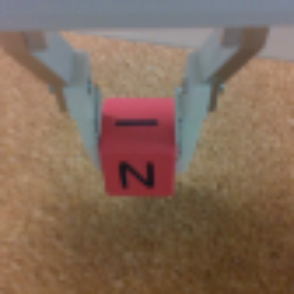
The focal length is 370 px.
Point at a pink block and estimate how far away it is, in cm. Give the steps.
Position in the image: (138, 152)
Endpoints: (99, 147), (173, 147)
Size in the image = 173 - 99 = 74 px
True size ≈ 3.7 cm
Distance from the camera = focal length × true size / size in the image = 370 × 3.7 / 74 = 18.5 cm
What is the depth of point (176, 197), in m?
0.223
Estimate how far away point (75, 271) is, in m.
0.194
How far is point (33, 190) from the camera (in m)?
0.225
